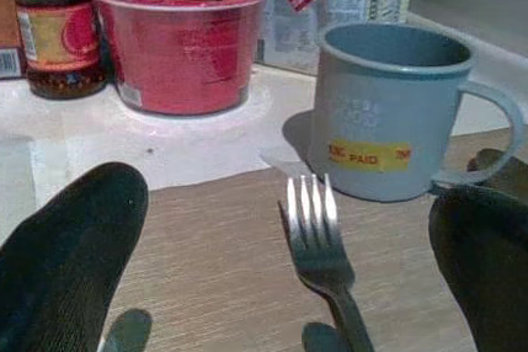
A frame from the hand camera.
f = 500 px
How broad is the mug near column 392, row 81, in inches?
4.1 in
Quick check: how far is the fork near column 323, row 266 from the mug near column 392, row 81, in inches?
3.6 in
